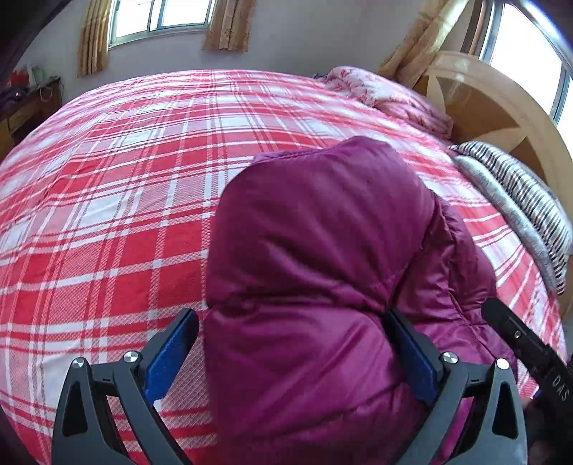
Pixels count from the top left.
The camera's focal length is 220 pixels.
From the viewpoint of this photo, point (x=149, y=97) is 0.41 metres away.
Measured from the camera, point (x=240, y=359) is 0.08 metres away.
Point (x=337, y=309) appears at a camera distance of 0.09 metres.
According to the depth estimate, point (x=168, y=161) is 0.23 metres from the camera.
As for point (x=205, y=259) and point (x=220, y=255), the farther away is point (x=205, y=259).
